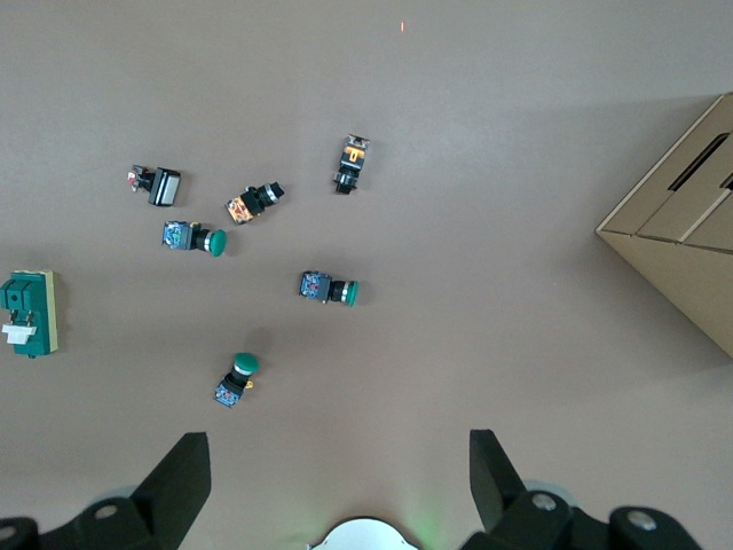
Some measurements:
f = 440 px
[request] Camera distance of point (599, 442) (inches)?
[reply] Roughly 27.3 in.
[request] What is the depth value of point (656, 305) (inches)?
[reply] Estimated at 25.6 in.
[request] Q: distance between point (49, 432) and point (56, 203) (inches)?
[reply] Around 14.2 in.
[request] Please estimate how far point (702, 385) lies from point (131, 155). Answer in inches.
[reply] They're about 35.8 in apart.
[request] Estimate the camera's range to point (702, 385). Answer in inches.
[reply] Roughly 26.6 in.
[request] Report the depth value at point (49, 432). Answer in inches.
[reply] 27.1 in from the camera.
